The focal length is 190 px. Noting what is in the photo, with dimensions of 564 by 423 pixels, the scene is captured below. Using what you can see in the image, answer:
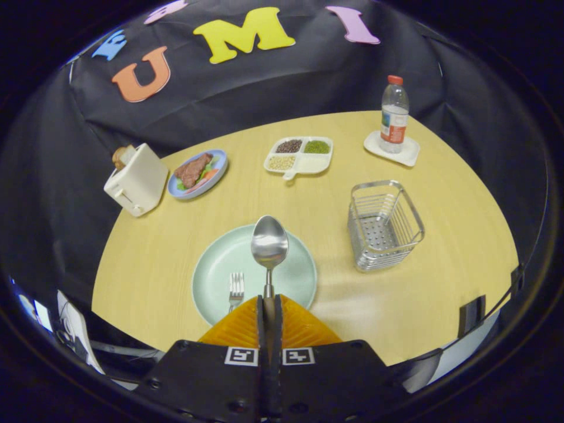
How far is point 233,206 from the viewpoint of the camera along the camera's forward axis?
39.2 centimetres

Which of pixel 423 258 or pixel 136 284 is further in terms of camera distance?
pixel 136 284

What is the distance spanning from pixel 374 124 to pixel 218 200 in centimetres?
54.6

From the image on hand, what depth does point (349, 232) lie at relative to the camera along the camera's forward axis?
0.934 ft

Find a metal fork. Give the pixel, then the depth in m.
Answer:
[235,289], 0.260 m

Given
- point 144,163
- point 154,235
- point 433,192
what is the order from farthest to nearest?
point 144,163, point 154,235, point 433,192

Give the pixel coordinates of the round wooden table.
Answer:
[424, 305]

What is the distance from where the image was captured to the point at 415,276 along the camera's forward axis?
21.0cm

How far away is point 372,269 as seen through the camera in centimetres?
22.9

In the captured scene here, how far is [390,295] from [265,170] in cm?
39.8

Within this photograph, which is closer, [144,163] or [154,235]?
[154,235]

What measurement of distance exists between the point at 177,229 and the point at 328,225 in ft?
1.075

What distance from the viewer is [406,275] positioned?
21.7 centimetres

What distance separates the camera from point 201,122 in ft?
2.272

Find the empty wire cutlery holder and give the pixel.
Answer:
(384, 225)

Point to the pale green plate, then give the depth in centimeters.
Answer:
[295,276], 25.3 centimeters

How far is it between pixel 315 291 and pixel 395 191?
259 mm

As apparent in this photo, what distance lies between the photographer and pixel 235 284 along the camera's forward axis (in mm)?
266

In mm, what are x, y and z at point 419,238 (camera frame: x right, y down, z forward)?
(144, 32, 157)

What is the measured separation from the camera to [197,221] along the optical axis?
389 mm

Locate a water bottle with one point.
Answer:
(394,114)

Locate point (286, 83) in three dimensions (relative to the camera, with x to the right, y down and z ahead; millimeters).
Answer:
(25, -586, 586)

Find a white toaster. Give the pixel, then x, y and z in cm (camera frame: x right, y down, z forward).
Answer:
(137, 180), at (-38.7, -10.0, 39.1)
